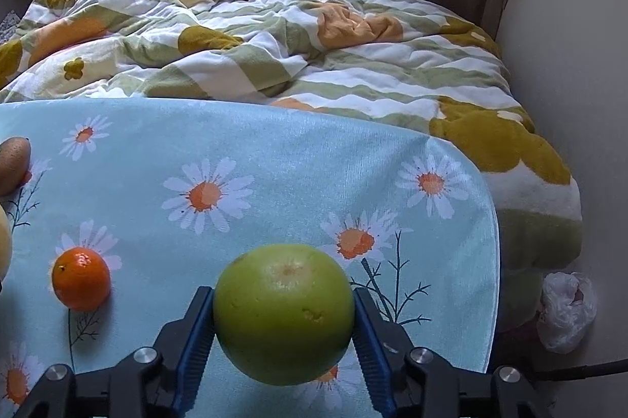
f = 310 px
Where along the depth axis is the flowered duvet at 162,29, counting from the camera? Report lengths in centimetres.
It's 63.0 cm away.

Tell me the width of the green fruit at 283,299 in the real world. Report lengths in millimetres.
About 47 mm, judging by the image.

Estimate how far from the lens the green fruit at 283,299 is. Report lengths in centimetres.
It's roughly 9.1 cm from the lens.

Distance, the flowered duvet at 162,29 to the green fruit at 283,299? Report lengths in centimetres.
The distance is about 78.4 cm.

